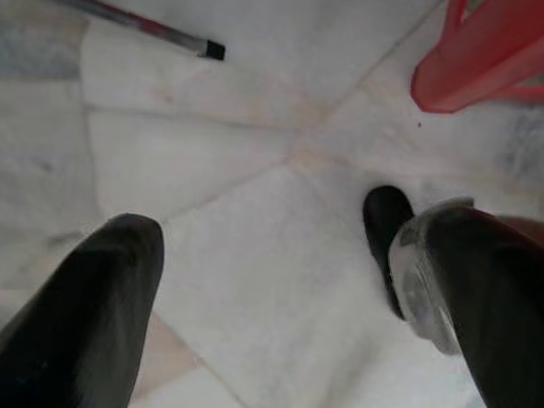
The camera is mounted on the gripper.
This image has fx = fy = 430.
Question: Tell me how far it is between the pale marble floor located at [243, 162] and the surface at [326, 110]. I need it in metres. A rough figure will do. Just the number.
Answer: 0.14

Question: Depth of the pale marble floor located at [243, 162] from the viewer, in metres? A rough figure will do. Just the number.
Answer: 0.62

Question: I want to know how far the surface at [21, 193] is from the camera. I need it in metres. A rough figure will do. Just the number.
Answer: 0.68

